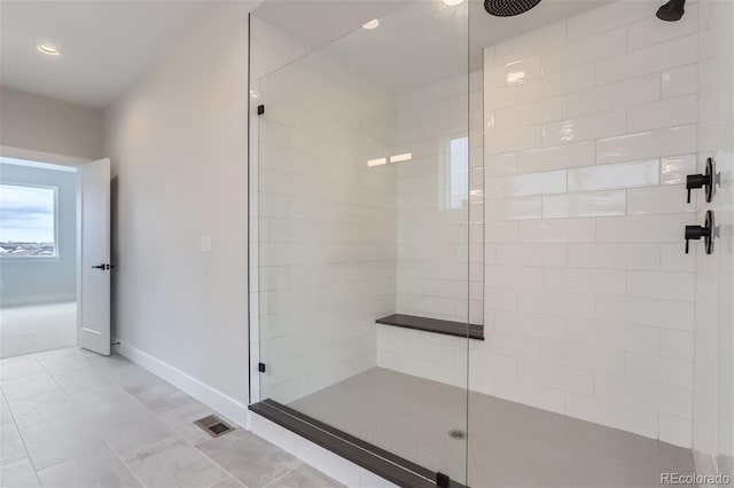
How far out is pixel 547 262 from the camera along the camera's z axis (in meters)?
2.27

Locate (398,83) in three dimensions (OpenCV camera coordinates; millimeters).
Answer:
(229, -1168, 2574)

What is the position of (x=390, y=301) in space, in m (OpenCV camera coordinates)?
(0.18, 0.44, 2.73)

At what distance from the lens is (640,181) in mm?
1951

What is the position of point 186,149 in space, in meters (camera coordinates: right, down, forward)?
(-1.34, -0.70, 2.63)

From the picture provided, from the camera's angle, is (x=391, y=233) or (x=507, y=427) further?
(x=391, y=233)

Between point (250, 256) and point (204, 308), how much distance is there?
660mm

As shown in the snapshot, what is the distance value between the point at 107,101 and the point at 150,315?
233 centimetres

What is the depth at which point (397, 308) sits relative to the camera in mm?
2736

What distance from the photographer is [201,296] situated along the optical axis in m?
2.47

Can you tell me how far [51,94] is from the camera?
11.5 feet

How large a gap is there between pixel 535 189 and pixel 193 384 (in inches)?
107

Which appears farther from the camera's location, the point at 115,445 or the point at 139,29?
the point at 139,29

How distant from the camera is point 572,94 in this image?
2170mm

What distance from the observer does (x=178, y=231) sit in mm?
2703

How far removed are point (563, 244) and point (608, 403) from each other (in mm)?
942

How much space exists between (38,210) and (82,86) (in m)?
5.13

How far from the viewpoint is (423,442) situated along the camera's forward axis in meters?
1.69

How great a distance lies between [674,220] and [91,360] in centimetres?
466

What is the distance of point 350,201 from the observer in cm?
252
